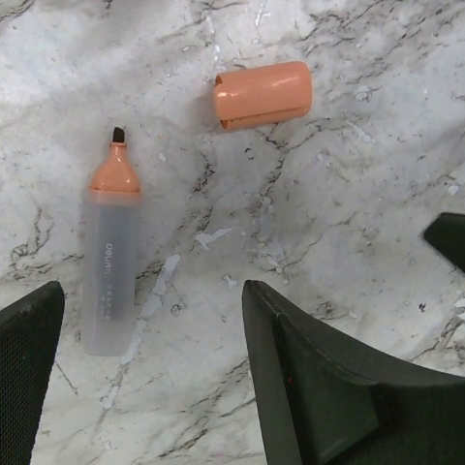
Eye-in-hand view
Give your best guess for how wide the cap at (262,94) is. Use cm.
2.3 cm.
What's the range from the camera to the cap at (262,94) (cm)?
17.2 cm.
